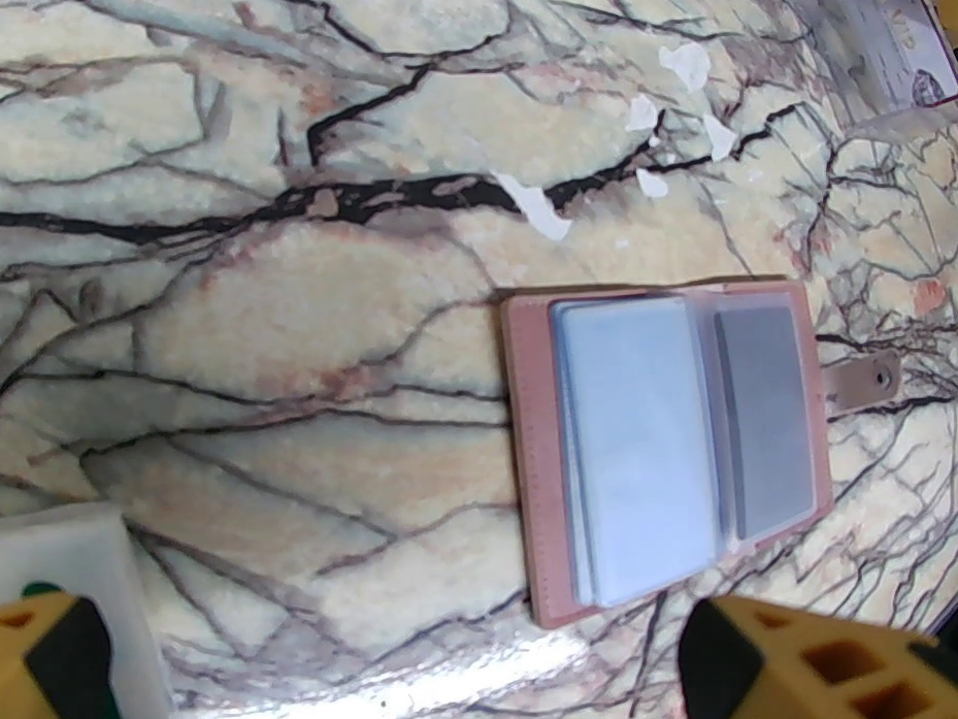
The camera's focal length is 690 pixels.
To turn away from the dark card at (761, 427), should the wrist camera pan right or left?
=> left
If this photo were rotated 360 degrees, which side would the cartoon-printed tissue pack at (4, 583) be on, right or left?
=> left
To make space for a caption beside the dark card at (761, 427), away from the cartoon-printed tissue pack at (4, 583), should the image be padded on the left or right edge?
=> right
